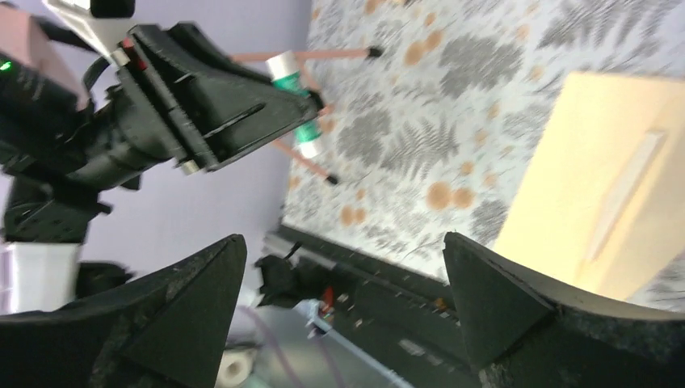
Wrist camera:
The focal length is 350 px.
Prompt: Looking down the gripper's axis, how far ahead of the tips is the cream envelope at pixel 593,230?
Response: roughly 0.110 meters

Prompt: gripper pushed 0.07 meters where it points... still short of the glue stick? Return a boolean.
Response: true

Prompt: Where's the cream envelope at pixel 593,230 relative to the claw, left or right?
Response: right

